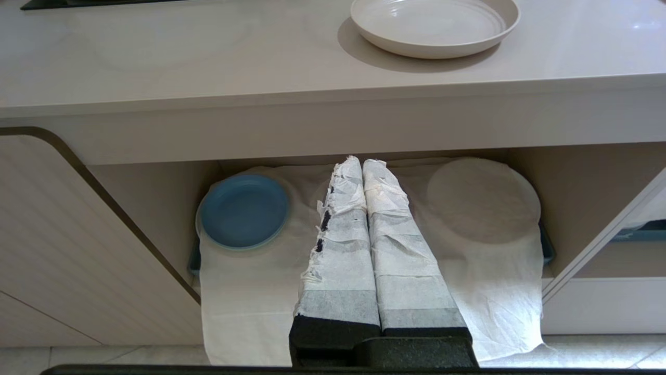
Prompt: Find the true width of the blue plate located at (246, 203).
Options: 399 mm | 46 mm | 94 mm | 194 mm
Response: 194 mm

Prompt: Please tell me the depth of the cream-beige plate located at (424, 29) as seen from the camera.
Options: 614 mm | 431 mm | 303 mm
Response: 431 mm

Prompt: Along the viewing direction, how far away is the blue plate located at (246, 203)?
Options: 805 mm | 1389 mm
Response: 805 mm

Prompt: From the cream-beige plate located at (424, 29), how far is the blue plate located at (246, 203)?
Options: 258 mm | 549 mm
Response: 549 mm

